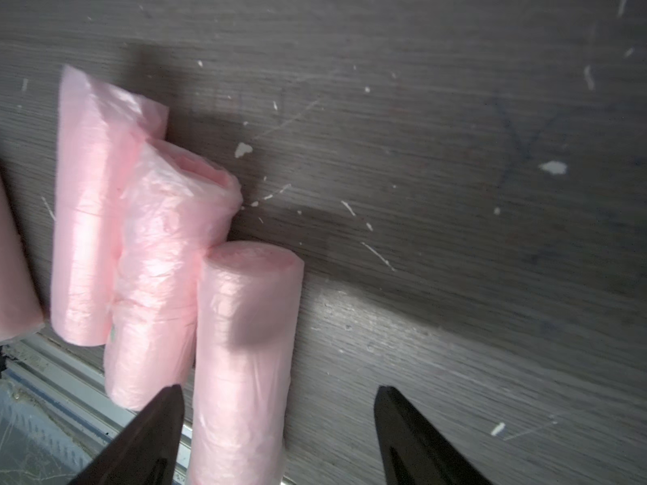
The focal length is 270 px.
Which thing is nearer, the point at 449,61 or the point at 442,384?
the point at 449,61

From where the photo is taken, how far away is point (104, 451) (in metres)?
0.058

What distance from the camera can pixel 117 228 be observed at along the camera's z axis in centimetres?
12.9

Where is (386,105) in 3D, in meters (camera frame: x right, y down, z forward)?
(0.026, -0.055, 0.124)

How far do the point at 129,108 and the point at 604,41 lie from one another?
0.597 ft

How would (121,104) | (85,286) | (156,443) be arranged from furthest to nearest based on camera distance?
(85,286) > (121,104) > (156,443)

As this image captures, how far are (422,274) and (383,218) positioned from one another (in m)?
0.030

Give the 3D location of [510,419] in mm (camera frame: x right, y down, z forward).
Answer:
(84, 76, 139)

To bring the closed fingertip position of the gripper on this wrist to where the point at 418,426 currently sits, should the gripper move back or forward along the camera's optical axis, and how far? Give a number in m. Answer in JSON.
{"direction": "back", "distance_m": 0.017}

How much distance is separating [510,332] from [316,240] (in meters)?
0.093

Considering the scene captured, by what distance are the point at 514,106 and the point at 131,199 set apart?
16.0cm

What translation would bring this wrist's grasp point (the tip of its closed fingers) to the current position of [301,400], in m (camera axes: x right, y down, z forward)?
(-0.001, 0.038, 0.070)

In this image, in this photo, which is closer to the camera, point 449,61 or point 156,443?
point 156,443

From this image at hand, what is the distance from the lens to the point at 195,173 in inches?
4.65

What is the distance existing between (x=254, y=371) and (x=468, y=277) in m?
0.102

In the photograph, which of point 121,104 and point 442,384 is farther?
point 442,384

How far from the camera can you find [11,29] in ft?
0.518

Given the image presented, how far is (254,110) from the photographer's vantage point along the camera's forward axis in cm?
13.5

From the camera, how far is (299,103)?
0.427ft

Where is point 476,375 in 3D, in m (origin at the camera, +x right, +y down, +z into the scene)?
(0.069, 0.058, 0.138)

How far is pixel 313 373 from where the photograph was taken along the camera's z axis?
157mm

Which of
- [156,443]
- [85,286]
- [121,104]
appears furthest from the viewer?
[85,286]

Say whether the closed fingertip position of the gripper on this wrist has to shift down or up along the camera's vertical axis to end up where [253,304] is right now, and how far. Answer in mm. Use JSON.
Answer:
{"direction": "up", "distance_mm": 27}

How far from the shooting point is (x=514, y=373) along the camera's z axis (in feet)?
0.441

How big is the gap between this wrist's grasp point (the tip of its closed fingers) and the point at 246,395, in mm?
36

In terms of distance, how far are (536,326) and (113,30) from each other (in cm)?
25.8

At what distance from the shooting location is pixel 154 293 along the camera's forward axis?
12.2 cm
